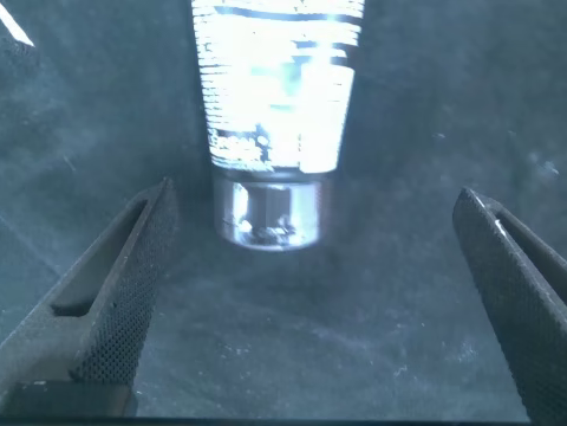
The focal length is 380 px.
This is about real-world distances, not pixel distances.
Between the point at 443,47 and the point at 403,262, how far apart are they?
4.51 inches

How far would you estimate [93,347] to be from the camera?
2.85 inches

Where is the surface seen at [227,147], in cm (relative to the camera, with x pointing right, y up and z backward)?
(-2.0, 2.3, -13.8)

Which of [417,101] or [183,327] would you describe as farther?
[183,327]

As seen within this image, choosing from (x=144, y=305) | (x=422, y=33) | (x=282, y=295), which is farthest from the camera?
(x=282, y=295)

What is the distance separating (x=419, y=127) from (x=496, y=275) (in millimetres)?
97

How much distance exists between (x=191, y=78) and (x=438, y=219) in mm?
143

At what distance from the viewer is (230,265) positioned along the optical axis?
8.25 inches

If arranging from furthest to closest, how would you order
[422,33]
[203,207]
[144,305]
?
[203,207] > [422,33] > [144,305]

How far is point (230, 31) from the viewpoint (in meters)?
0.129

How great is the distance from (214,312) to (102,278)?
148mm

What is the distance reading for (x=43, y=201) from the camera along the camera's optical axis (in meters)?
0.179

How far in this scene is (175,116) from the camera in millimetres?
164

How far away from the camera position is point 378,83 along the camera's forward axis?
0.164 metres

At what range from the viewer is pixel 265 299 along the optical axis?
8.88 inches

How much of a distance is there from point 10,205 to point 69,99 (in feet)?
0.204

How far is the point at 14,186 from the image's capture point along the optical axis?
173 millimetres

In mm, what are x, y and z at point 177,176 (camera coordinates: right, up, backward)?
(-49, 17, -179)

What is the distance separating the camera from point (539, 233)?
0.219m

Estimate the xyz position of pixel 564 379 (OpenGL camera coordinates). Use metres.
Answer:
(0.054, -0.032, -0.072)

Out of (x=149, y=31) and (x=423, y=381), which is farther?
(x=423, y=381)

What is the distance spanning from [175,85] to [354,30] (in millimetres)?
74

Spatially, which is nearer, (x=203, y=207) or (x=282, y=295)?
(x=203, y=207)
